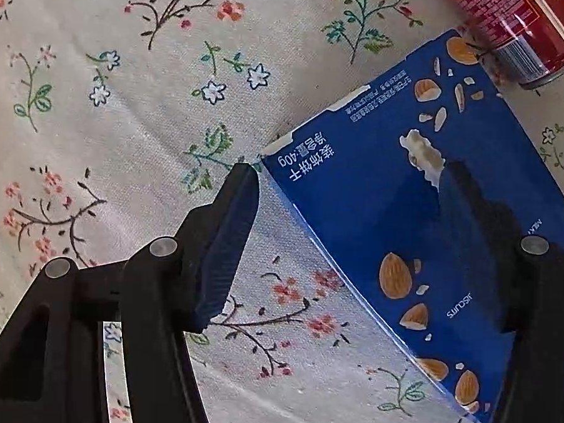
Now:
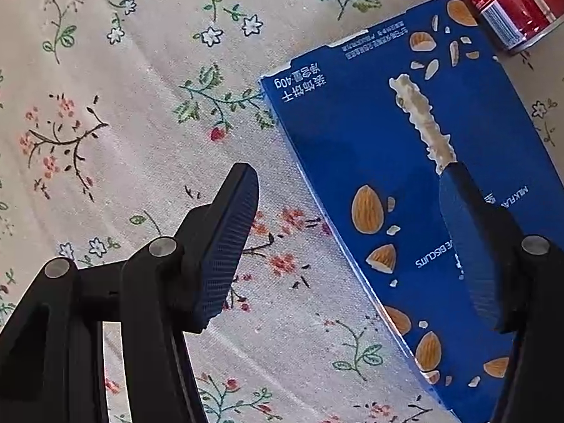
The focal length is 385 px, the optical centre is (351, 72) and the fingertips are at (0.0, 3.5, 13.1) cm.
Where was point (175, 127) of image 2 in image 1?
[185, 199]
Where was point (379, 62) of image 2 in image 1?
[386, 120]
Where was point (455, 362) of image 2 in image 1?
[490, 388]
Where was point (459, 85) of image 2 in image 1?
[470, 133]
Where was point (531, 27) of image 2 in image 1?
[556, 61]
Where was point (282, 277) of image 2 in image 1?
[322, 338]
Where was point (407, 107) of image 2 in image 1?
[421, 165]
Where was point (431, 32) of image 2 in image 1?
[434, 77]
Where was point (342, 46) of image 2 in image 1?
[346, 108]
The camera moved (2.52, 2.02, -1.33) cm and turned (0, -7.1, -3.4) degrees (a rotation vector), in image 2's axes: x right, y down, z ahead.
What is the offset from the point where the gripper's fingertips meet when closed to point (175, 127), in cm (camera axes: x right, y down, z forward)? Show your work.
In image 1: (185, 199)
Lens distortion: too large to triangulate
Depth by eye: about 14.4 cm
Right of the camera: about -7.2 cm
Down from the camera: about 2.2 cm
Offset = (right, down, depth) - fingertips = (-7.2, 2.2, 14.4) - (0.0, 3.5, 13.1) = (-7.2, -1.3, 1.3) cm
Between the fingers? no
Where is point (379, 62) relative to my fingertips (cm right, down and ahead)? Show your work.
In image 1: (386, 120)
Lens distortion: small
Corrected for the turn = (386, 120) rotated by (0, 7.1, 3.4) degrees = (432, 124)
Disparity in y = 124 - 62 = 62 px
Pixels from centre = 124 - 72 = 52 px
Depth = (focal length * move down - pixels from centre * move ahead) / disparity = (385 * 2.02 - 52 * (-1.33)) / 62 = (777.7 - (-69.16)) / 62 = 846.86 / 62 = 13.7 cm
Right of the camera = (x - centre x) * depth / focal length = (379 - 351) * 13.7 / 385 = 1.0 cm
Down from the camera = (y - centre y) * depth / focal length = (62 - 72) * 13.7 / 385 = -0.4 cm
Offset = (right, down, depth) - fingertips = (1.0, -0.4, 13.7) - (0.0, 3.5, 13.1) = (1.0, -3.9, 0.6) cm
Between the fingers? no
